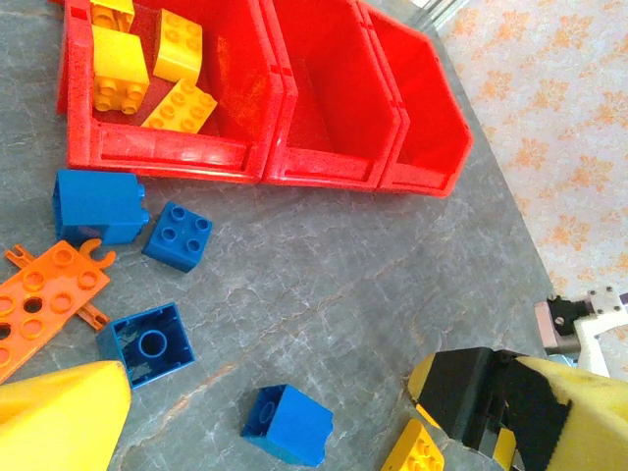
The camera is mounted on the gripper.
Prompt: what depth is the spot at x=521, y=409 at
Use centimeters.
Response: ~8.9 cm

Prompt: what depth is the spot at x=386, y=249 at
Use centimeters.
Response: ~37.5 cm

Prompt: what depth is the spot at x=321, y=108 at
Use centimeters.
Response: ~39.1 cm

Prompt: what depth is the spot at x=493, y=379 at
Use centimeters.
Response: ~23.7 cm

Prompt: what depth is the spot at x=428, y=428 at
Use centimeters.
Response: ~31.9 cm

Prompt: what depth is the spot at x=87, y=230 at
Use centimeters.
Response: ~20.0 cm

